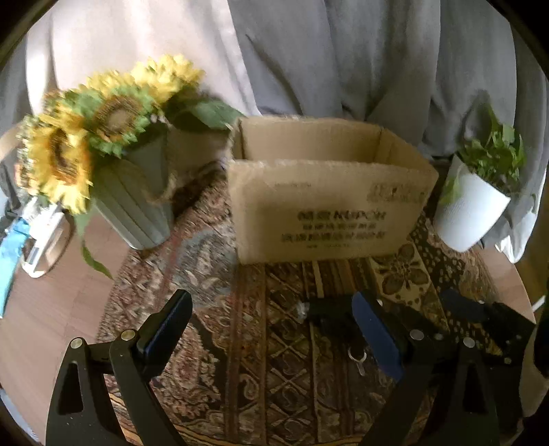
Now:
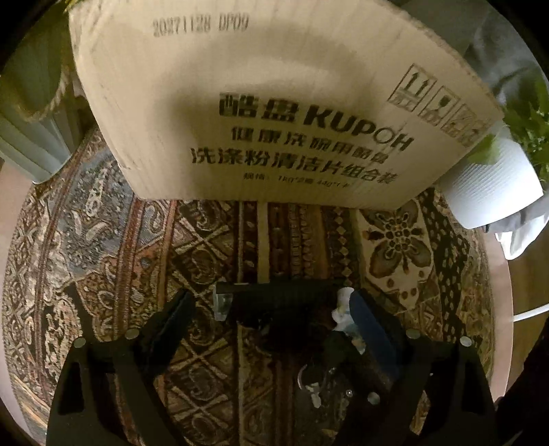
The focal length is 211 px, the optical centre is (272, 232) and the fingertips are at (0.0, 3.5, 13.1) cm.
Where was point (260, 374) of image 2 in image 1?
[325, 354]
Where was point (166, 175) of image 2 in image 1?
[265, 249]
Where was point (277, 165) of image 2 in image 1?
[323, 239]
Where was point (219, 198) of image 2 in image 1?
[290, 261]
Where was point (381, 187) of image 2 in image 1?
[379, 241]
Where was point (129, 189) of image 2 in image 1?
[233, 258]
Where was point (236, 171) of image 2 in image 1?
[303, 244]
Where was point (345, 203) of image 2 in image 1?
[361, 255]
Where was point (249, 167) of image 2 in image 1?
[309, 242]
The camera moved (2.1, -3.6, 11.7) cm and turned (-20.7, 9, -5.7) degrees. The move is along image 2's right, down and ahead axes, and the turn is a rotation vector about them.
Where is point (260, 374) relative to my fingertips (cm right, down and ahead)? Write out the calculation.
Match in image 1: (325, 354)
Lens distortion: large, but it has little effect on this depth
Corrected for the turn = (325, 354) rotated by (20.7, -9, 5.7) degrees = (279, 268)
Disparity in y = 268 - 374 = -106 px
Pixels from centre = 268 - 232 = 36 px
Depth = (focal length * move down - pixels from centre * move ahead) / disparity = (211 * (-3.6) - 36 * 11.7) / (-106) = (-759.6 - 421.2) / (-106) = -1180.8 / (-106) = 11.1 cm
Right of the camera: about -0.7 cm
Down from the camera: about 8.9 cm
From the fingertips = (right, down, depth) - fingertips = (-0.7, 8.9, 11.1) - (0.0, 3.5, 13.1) = (-0.7, 5.4, -2.0) cm
If I closed now, would that point be between the fingertips? no
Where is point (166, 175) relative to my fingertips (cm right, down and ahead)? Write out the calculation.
Match in image 1: (265, 249)
Lens distortion: too large to triangulate
Depth: about 11.3 cm
Right of the camera: about -6.4 cm
Down from the camera: about -3.5 cm
From the fingertips = (right, down, depth) - fingertips = (-6.4, -3.5, 11.3) - (0.0, 3.5, 13.1) = (-6.4, -7.0, -1.8) cm
If I closed now, would that point be between the fingertips? no
